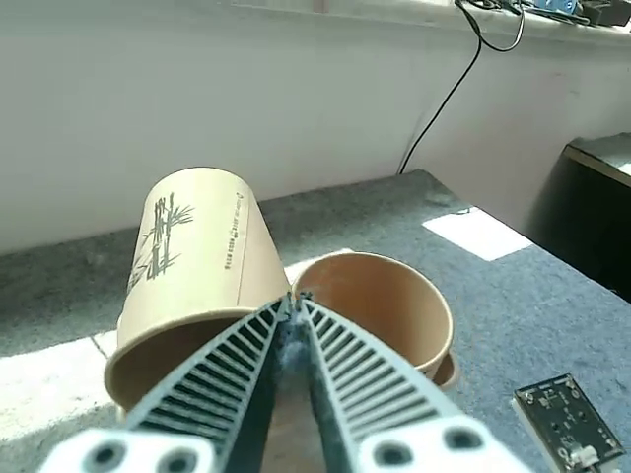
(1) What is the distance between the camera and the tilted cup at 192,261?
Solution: 148 millimetres
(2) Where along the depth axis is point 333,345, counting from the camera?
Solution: 110 millimetres
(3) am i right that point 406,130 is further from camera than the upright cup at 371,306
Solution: Yes
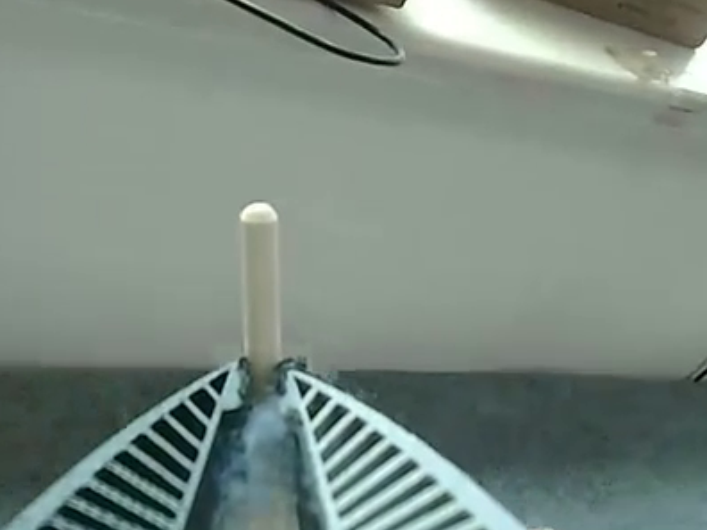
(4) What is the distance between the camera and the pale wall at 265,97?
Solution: 386 millimetres
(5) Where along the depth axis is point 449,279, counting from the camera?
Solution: 540 millimetres
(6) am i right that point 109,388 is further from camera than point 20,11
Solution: Yes
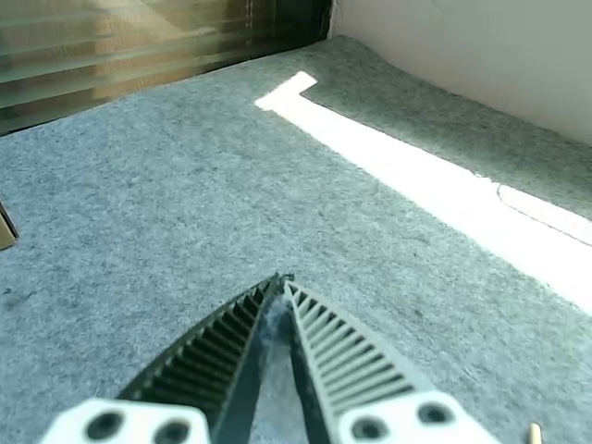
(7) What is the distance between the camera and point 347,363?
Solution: 94 millimetres
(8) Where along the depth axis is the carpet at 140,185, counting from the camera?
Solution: 316 millimetres
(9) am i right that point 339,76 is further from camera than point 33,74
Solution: Yes
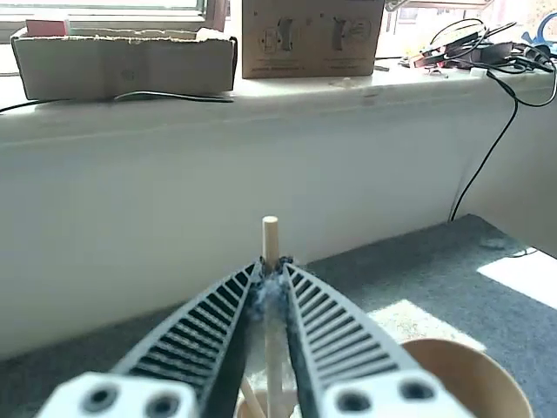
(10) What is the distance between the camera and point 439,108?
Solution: 595 millimetres
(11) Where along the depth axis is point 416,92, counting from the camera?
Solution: 539 millimetres
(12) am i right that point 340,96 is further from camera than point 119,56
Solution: Yes
